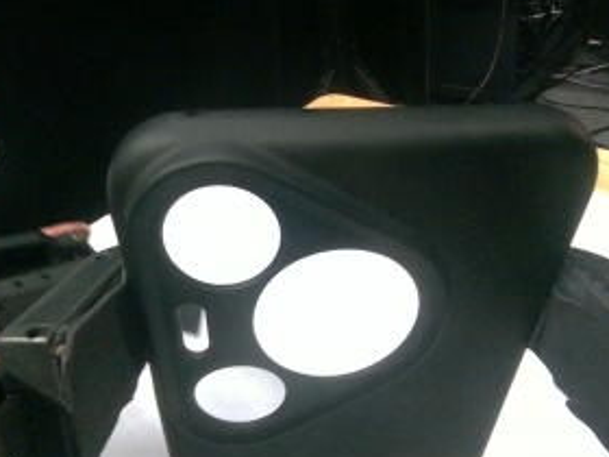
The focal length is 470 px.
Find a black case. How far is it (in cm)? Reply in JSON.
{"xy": [449, 188], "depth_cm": 7.2}
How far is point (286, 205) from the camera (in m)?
0.071
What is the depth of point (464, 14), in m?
1.337
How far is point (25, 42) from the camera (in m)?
0.893
